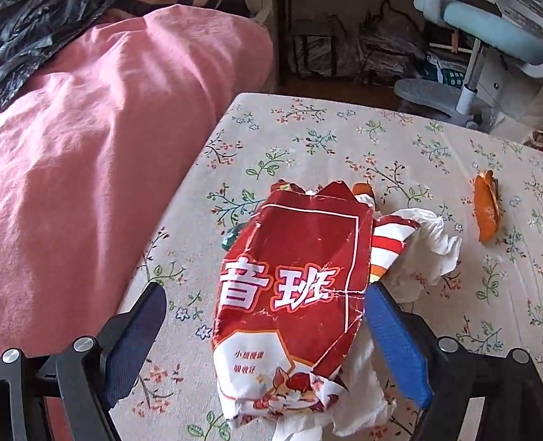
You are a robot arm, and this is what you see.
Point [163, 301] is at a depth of 4.3 inches.
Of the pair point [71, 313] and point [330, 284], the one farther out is point [71, 313].
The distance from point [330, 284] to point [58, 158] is 8.9 inches.
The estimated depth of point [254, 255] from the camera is 5.9 inches.
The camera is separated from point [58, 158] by 7.3 inches.
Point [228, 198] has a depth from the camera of 8.9 inches.
